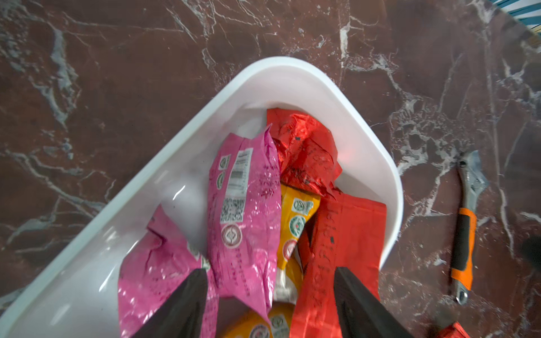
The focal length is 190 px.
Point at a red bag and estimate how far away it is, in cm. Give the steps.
Position in the image: (310, 169)
Edge pixels: (295, 110), (316, 193)
Apparent size = √((316 − 295)² + (193 − 110)²) = 86 px
Physical size ≈ 6.6 cm
Depth = focal length × physical size / apparent size = 190 × 6.6 / 86 = 14.6 cm
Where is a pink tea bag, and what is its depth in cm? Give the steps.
Position in the image: (245, 206)
Edge pixels: (208, 223), (280, 224)
Apparent size = √((280 − 208)² + (224 − 223)²) = 72 px
Physical size ≈ 5.2 cm
Depth = focal length × physical size / apparent size = 190 × 5.2 / 72 = 13.7 cm
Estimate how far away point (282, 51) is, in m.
0.197
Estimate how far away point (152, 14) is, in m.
0.160
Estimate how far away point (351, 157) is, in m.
0.163
